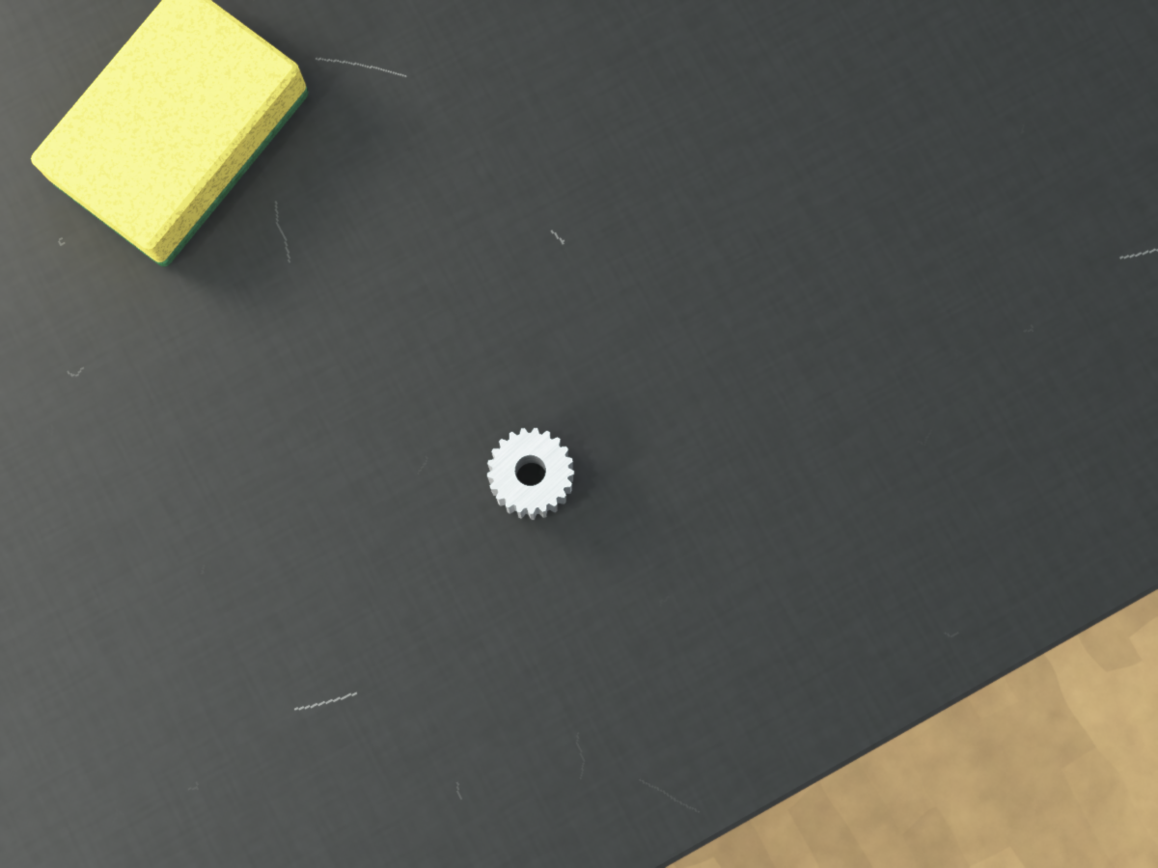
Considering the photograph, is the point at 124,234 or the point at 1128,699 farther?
the point at 1128,699

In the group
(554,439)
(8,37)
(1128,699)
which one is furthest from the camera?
(1128,699)

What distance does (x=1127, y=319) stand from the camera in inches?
26.68

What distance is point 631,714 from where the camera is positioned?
65.3 centimetres

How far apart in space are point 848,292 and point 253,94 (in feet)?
0.762

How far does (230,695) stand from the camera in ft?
2.145

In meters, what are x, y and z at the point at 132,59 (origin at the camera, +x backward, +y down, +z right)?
(-0.662, -0.137, -0.164)

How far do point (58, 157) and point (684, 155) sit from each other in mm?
231

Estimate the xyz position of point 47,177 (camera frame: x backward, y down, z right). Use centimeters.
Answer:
(-67.1, -9.5, -19.7)

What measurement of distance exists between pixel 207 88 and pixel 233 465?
0.138 metres

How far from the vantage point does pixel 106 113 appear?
65.9 cm

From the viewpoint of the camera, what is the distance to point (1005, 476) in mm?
668

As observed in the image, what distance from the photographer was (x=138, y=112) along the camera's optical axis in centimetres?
65.9

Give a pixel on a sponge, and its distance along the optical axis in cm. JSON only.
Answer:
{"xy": [172, 124], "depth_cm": 65.8}

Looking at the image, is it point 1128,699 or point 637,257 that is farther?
point 1128,699

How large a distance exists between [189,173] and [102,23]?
0.279 ft

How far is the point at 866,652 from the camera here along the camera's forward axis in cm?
65.7

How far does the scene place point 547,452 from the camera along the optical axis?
2.127 ft
